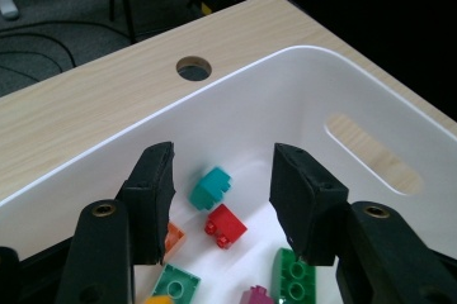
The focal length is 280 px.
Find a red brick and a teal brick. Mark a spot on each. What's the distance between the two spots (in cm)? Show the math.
Red brick: pixel (225, 224), depth ≈ 23.8 cm
Teal brick: pixel (211, 188), depth ≈ 24.7 cm
Offset in the image plane ≈ 3.3 cm
Depth offset = 24.7 − 23.8 = 0.9 cm
Total distance = √(offset in the image plane² + depth offset²) = √(3.3² + 0.9²) = 3.4 cm
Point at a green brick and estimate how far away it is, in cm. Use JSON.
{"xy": [293, 276], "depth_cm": 22.7}
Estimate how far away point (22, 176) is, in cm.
27.7
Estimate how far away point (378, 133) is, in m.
0.199
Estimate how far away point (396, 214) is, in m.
0.067
